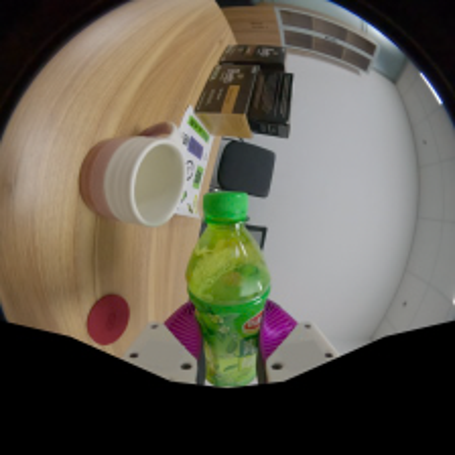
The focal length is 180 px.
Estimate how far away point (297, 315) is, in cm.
137.0
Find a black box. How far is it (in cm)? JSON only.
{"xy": [244, 167], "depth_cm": 118.3}
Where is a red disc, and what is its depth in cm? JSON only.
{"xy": [108, 315], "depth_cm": 17.3}
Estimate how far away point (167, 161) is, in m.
0.152
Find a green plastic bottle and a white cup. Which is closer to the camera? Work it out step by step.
Green plastic bottle: at (226, 285), depth ≈ 8.8 cm
White cup: at (143, 179), depth ≈ 16.5 cm
Depths: 8.8 < 16.5
Answer: green plastic bottle
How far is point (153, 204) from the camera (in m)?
0.159
